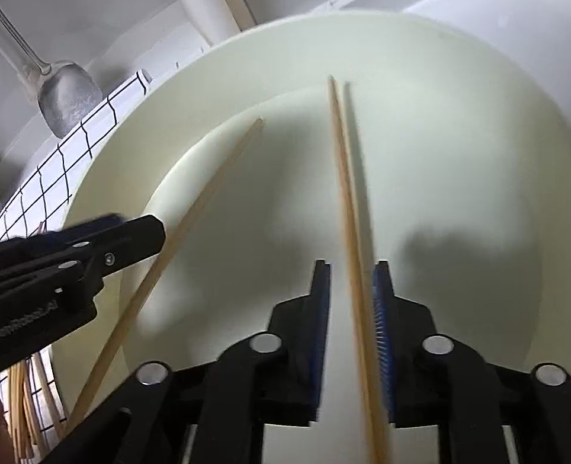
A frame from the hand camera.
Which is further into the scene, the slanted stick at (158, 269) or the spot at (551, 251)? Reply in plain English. Of the slanted stick at (158, 269) and the spot at (551, 251), the one sitting further away is the slanted stick at (158, 269).
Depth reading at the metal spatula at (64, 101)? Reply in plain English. The camera's distance to the metal spatula at (64, 101) comes out to 15.3 inches.
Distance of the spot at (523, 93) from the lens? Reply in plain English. In this image, the depth of the spot at (523, 93) is roughly 5.2 inches.
